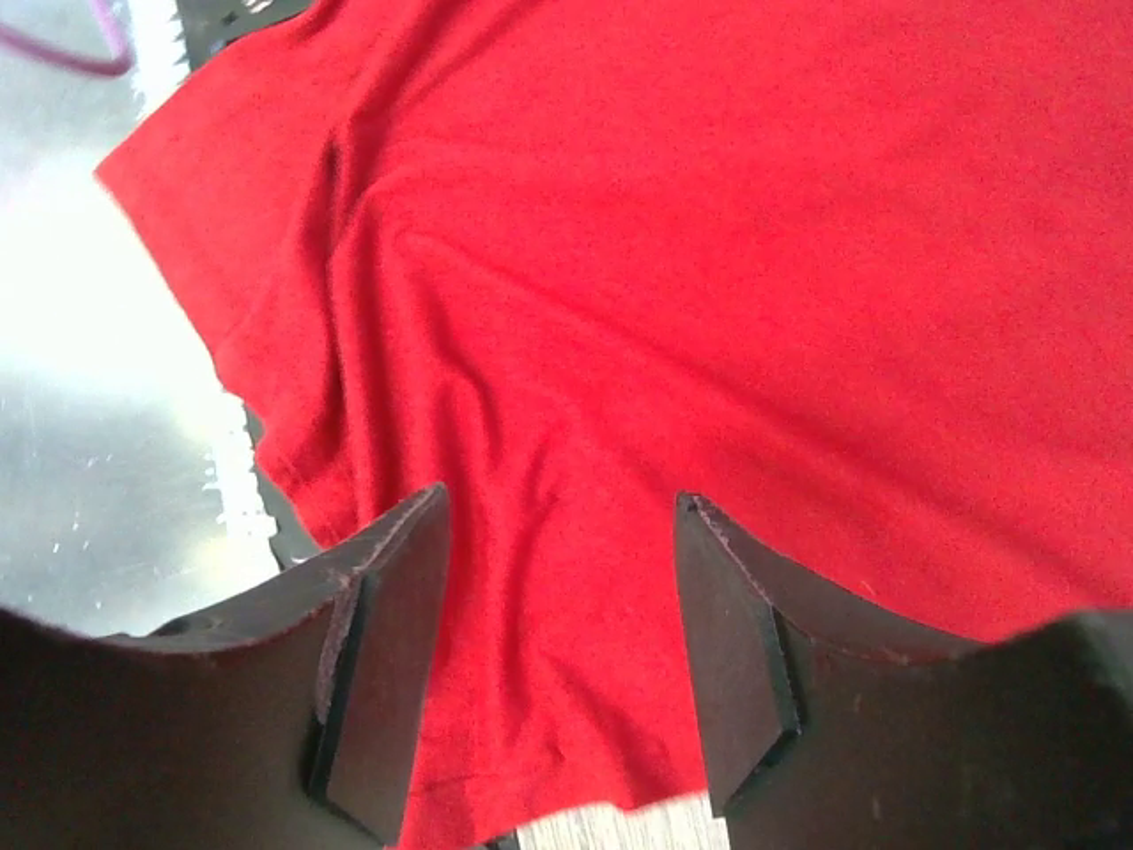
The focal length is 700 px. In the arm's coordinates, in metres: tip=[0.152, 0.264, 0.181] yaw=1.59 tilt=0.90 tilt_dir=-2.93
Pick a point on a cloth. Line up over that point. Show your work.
Cloth: pixel (572, 261)
Spot straight below the gripper: (648, 468)
Gap right in the image ≈ -0.033 m
Gap up in the image ≈ 0.092 m
Image right, in the arm's axes = (cos(yaw), sin(yaw)) = (cos(1.59), sin(1.59)) = (-0.019, 1.000)
Image up, in the arm's axes = (-sin(yaw), cos(yaw)) = (-1.000, -0.019)
Move = gap right · image right + gap up · image up = -0.033 · (-0.019, 1.000) + 0.092 · (-1.000, -0.019) = (-0.091, -0.035) m
New position = tip + move = (0.152, 0.264) + (-0.091, -0.035) = (0.061, 0.229) m
Length of the move = √((-0.091)² + (-0.035)²) = 0.097 m
Lined up before the move (within 0.02 m)? 0.097 ≥ 0.02, so no
